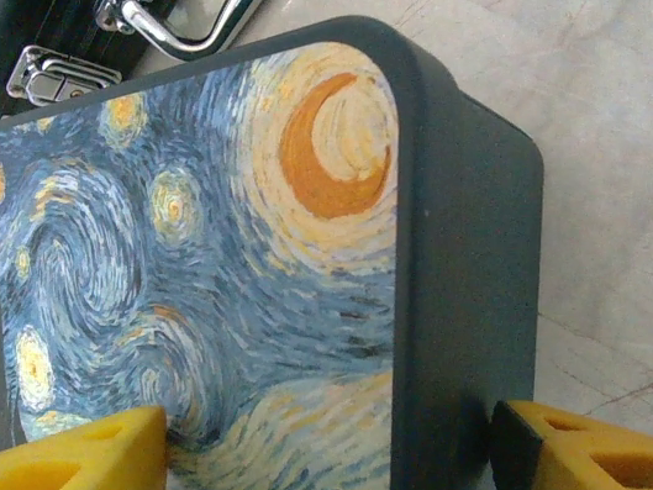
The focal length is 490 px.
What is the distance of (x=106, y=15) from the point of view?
18.4 cm

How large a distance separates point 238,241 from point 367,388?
0.108ft

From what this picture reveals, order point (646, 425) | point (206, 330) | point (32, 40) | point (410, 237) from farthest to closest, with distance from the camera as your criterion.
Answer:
point (32, 40), point (646, 425), point (206, 330), point (410, 237)

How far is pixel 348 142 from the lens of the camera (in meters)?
0.071

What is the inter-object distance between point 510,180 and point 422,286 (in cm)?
4.7

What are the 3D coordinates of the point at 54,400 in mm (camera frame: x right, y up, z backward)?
(-69, -39, -121)

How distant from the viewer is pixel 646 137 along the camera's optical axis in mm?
108

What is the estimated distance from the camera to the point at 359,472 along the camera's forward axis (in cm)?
6.9

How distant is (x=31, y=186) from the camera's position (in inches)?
5.00

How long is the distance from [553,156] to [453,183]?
0.059 m

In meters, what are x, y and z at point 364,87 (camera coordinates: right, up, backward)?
(0.005, 0.023, -0.069)

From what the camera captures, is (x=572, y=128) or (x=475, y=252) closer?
(x=475, y=252)

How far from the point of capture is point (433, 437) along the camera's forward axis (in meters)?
0.070

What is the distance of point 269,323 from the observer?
0.080 meters

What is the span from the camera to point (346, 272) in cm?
7.2

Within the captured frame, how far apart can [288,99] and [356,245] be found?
26 millimetres

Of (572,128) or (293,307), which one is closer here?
(293,307)

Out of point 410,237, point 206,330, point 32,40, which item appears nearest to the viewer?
point 410,237

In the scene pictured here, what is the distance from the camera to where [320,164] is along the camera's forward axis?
74 mm

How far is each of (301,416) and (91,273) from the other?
0.210ft

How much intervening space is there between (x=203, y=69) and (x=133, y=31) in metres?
0.134

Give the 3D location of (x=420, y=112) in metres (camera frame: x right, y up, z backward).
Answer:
(0.013, 0.018, -0.066)

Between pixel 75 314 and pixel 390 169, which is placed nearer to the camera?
pixel 390 169
